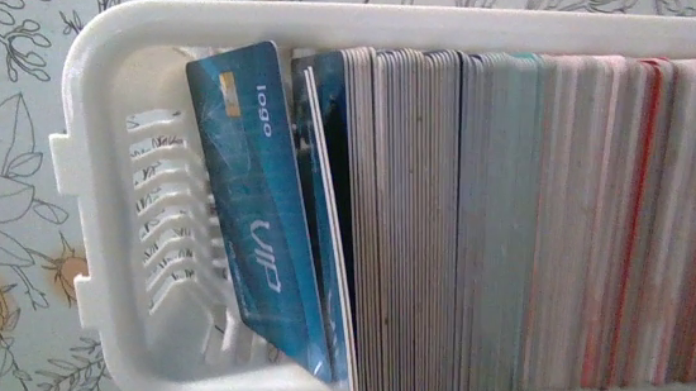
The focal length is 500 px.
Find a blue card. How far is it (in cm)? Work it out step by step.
Pixel: (258, 194)
Edges: (230, 52), (293, 359)
Span in pixels = sqrt((293 - 230)^2 + (359 - 52)^2) = 313 px
Actual span ≈ 8.0 cm
Depth = focal length * actual span / span in pixels = 500 * 8.0 / 313 = 12.8 cm
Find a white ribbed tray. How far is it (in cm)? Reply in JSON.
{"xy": [94, 93], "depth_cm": 10.8}
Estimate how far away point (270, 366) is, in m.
0.147
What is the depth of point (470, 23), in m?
0.112
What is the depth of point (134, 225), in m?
0.126
